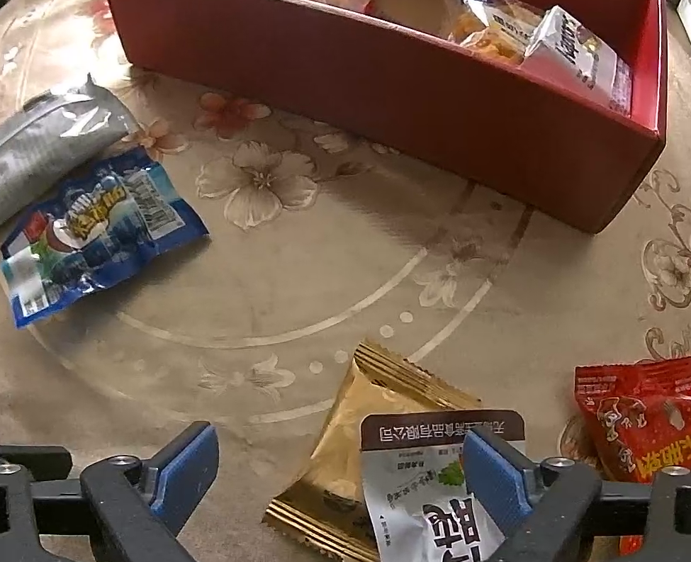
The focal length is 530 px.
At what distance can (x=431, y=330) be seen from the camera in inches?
8.22

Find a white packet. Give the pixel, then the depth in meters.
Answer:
(431, 502), 0.162 meters

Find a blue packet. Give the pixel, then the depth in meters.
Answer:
(101, 232), 0.208 meters

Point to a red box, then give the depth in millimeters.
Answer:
(388,69), 212 millimeters

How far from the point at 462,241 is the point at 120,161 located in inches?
6.52

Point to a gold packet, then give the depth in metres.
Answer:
(334, 463), 0.173 metres

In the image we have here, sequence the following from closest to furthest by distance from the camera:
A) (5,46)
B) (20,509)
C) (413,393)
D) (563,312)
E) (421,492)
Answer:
(20,509) → (421,492) → (413,393) → (563,312) → (5,46)

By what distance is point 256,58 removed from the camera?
23.9 cm

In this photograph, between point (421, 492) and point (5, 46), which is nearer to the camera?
point (421, 492)

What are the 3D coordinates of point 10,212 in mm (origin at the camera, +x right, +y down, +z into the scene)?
(-165, -36, 222)

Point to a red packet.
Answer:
(665, 417)

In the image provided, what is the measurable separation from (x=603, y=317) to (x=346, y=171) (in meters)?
0.14

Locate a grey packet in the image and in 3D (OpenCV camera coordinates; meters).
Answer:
[13,169], at (-0.163, -0.058, 0.220)

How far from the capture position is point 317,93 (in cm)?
24.3

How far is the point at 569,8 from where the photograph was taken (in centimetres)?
30.1

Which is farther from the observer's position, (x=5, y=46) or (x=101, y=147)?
(x=5, y=46)

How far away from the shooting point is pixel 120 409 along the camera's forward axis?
0.19 metres

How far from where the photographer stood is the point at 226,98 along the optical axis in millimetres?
269

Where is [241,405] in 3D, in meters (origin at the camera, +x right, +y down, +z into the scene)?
(-0.039, 0.046, 0.192)

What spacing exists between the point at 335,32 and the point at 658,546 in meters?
0.21

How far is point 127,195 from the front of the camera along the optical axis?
217 millimetres

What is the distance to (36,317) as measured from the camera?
0.19m

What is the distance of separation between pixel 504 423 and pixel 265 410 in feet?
0.29
